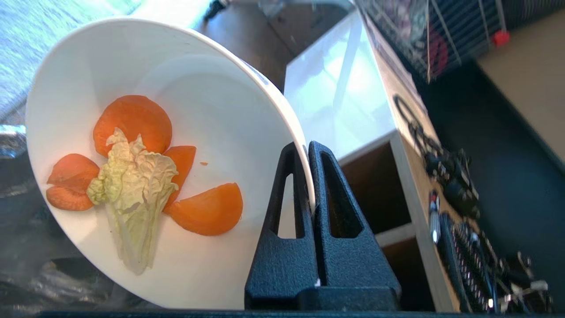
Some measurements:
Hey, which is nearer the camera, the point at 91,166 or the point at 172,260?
The point at 91,166
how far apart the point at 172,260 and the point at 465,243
36.0 cm
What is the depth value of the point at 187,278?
15.9 cm
